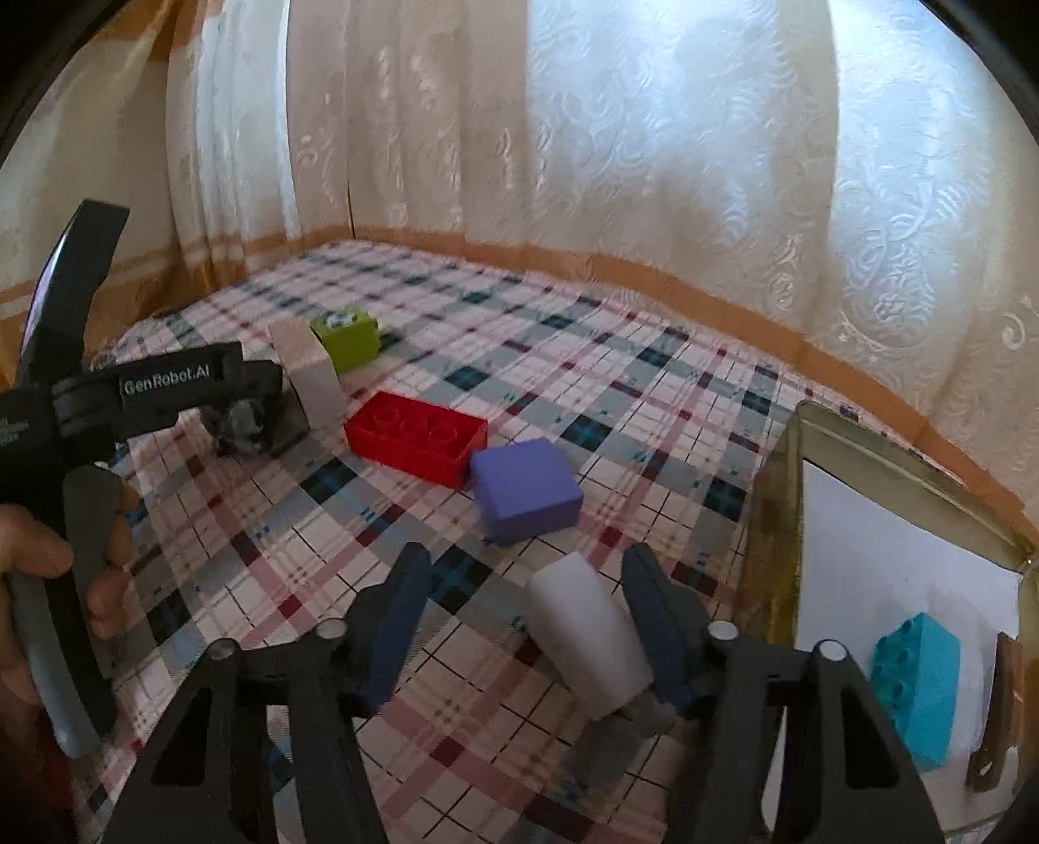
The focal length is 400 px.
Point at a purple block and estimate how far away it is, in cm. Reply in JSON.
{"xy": [526, 491], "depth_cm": 16.0}
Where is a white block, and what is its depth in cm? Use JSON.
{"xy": [591, 643], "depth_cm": 9.8}
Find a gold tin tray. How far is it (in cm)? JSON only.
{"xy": [780, 494], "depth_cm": 14.2}
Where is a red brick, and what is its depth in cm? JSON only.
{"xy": [416, 439], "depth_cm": 18.0}
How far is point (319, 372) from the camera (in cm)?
18.9
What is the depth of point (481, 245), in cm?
40.0
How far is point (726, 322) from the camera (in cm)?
30.8
